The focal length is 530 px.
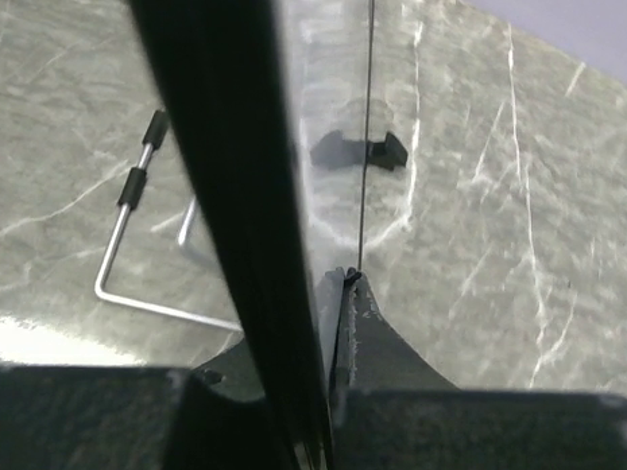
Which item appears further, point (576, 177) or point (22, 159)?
point (576, 177)

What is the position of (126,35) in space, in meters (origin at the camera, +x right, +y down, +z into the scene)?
(-0.133, -0.142, 0.381)

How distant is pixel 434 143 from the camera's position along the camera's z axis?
0.427m

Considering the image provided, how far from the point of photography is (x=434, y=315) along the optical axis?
0.370 meters

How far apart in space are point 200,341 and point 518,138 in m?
0.322

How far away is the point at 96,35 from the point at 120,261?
0.167 m

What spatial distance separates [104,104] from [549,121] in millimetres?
380

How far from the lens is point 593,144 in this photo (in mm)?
484

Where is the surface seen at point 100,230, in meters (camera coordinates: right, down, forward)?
(-0.127, -0.003, 0.327)

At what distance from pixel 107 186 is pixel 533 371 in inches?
12.55

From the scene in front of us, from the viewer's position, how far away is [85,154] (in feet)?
1.120

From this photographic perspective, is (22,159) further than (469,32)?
No

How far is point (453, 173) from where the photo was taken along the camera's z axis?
0.421m

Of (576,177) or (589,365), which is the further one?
(576,177)

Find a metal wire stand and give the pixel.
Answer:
(132, 187)

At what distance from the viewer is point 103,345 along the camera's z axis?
1.000ft

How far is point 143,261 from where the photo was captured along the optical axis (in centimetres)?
32.8

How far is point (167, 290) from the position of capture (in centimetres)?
32.5
